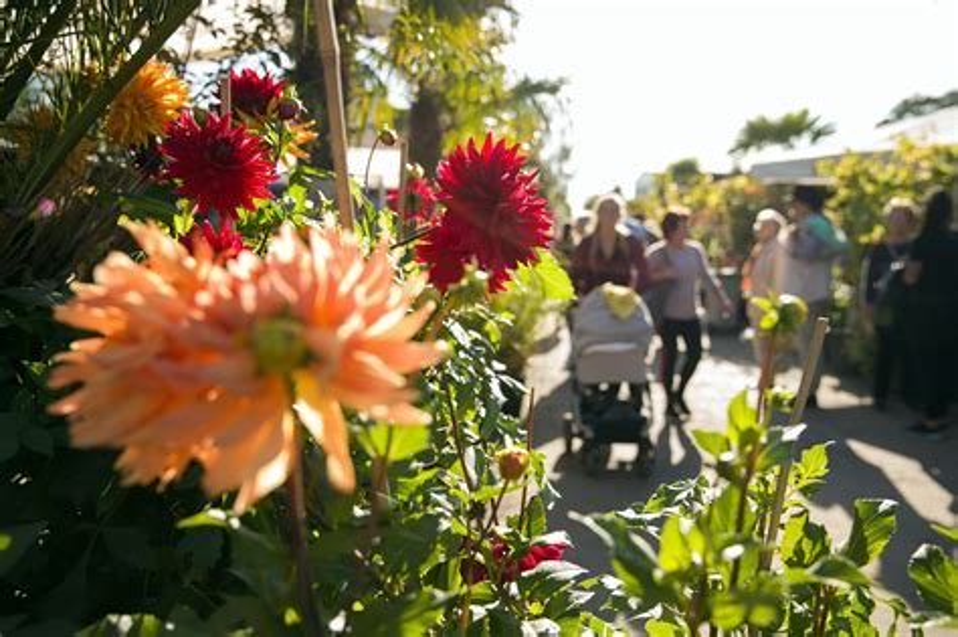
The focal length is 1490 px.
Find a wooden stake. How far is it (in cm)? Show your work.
Location: (793, 421)
Edge pixels: (762, 569), (821, 318)
Size in the image = √((821 − 762)² + (569 − 318)²) = 258 px
Real size ≈ 40.0 cm
Distance from the camera = focal length × real size ÷ size in the image = 1490 × 40.0 ÷ 258 = 231.0 cm
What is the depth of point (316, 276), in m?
2.095
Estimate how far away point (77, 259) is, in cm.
253.5
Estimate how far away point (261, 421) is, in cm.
208.4
